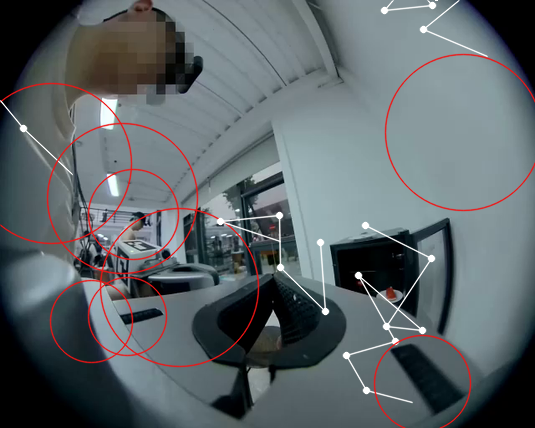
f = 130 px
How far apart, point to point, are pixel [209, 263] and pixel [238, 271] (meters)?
0.76m
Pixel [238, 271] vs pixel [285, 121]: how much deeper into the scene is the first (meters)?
0.60m
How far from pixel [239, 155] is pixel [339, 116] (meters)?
1.35m
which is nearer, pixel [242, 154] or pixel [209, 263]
Pixel [242, 154]
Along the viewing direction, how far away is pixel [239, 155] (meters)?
1.71m
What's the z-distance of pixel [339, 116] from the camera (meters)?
0.89m
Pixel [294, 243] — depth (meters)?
1.30m
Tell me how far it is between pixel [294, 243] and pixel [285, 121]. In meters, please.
1.30m
